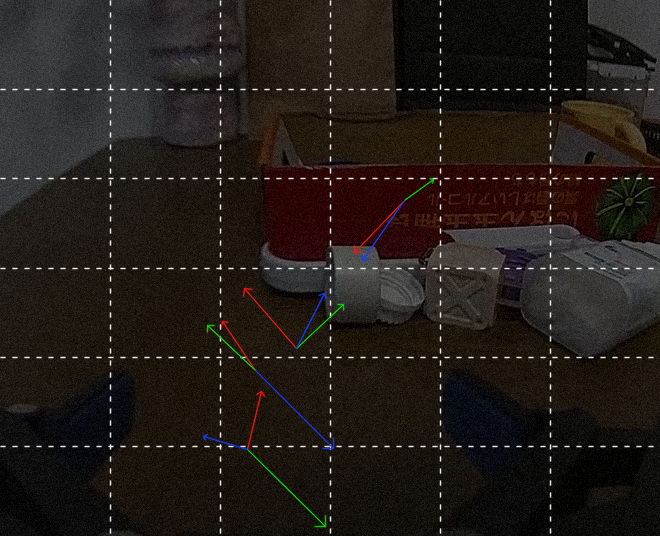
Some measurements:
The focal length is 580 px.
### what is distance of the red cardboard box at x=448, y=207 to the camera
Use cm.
41.6 cm

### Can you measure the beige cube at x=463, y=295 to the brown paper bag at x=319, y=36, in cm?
53.7 cm

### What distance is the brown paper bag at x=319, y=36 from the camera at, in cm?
74.4 cm

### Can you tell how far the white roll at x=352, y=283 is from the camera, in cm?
32.0 cm

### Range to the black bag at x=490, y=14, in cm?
67.8 cm

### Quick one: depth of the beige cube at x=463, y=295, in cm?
33.0 cm

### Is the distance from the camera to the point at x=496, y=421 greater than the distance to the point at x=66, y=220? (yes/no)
No

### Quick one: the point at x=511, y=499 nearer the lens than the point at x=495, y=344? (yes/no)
Yes

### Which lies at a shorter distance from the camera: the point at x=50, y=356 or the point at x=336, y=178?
The point at x=50, y=356

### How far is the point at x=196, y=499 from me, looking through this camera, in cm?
22.0 cm

